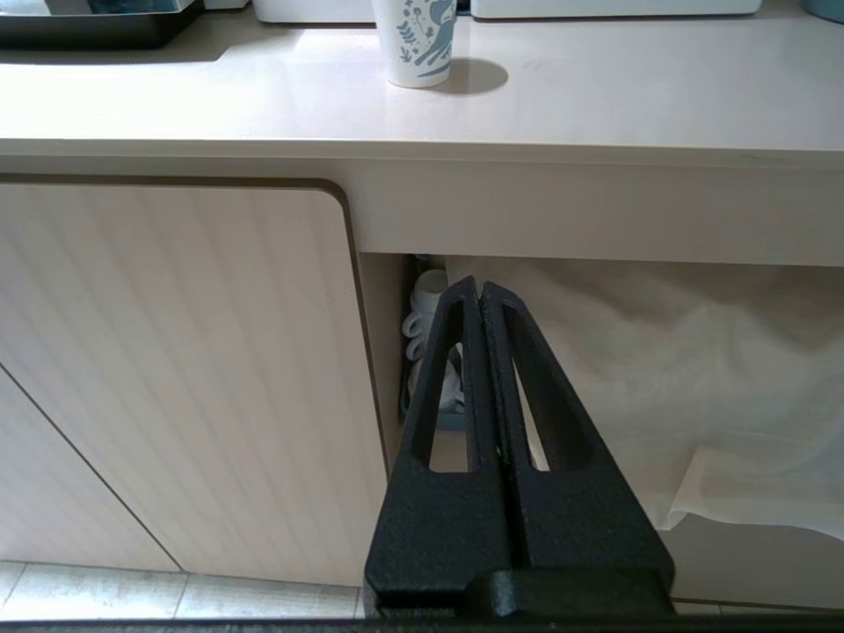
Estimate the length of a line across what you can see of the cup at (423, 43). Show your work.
Physical size ≈ 5.5 cm
Endpoints: (381, 43), (451, 43)
Size in the image = 451 − 381 = 70 px
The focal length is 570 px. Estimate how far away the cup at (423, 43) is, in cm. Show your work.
Distance = focal length × physical size ÷ size in the image = 570 × 5.5 ÷ 70 = 44.8 cm
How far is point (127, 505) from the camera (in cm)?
85.6
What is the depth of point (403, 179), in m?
0.429
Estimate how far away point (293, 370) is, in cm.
58.5
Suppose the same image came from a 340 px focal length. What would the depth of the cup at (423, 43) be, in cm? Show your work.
Distance = focal length × physical size ÷ size in the image = 340 × 5.5 ÷ 70 = 26.7 cm
